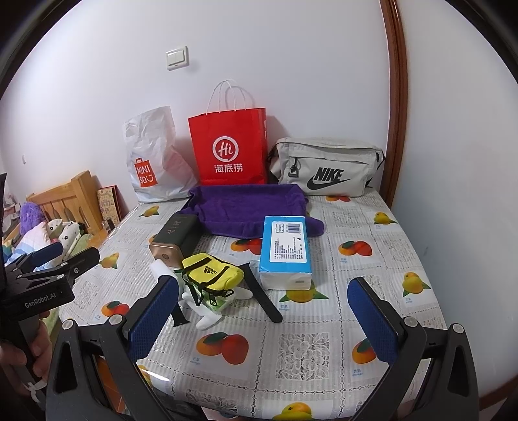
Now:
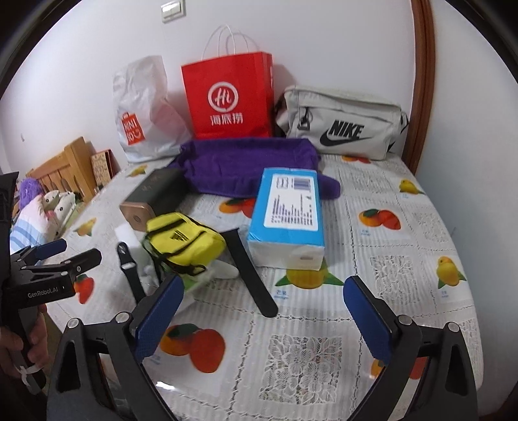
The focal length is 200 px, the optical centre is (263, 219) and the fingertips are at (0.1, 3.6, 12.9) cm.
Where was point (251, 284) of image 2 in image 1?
[262, 301]
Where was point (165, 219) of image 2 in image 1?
[196, 258]
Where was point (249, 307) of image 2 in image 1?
[262, 317]
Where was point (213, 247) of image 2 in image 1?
[237, 277]
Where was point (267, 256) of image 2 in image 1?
[272, 282]
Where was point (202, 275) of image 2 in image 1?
[229, 297]
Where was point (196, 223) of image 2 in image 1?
[219, 260]
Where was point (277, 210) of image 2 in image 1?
[278, 250]
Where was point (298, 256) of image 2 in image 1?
[294, 281]
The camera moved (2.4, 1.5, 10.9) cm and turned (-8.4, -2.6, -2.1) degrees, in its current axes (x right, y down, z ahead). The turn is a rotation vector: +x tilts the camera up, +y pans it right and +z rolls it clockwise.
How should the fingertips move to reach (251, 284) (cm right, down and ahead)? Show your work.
Match in image 1: (262, 301)
Lens distortion: small
Corrected for the turn = (262, 301) rotated by (8.4, 2.6, 2.1) degrees = (269, 269)
Disparity in x = 269 - 251 = 18 px
Pixels from centre = 269 - 263 = 6 px
Depth = (focal length × move right - pixels from centre × move ahead) / disparity = (200 × 2.4 - 6 × 10.9) / 18 = (480 - 65.4) / 18 = 414.6 / 18 = 23.0 cm
Right of the camera ≈ -1.4 cm
Down from the camera ≈ 7.7 cm
From the fingertips = (right, down, depth) - fingertips = (-1.4, 7.7, 23.0) - (0.1, 3.6, 12.9) = (-1.5, 4.1, 10.1) cm
Is that point where the fingertips would close? no
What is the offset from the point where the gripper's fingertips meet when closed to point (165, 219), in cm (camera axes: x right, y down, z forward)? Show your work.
Match in image 1: (196, 258)
Lens distortion: too large to triangulate
Estimated depth ≈ 24.7 cm
Right of the camera ≈ -13.1 cm
Down from the camera ≈ 0.0 cm
From the fingertips = (right, down, depth) - fingertips = (-13.1, 0.0, 24.7) - (0.1, 3.6, 12.9) = (-13.2, -3.6, 11.8) cm
Is that point where the fingertips would close? no
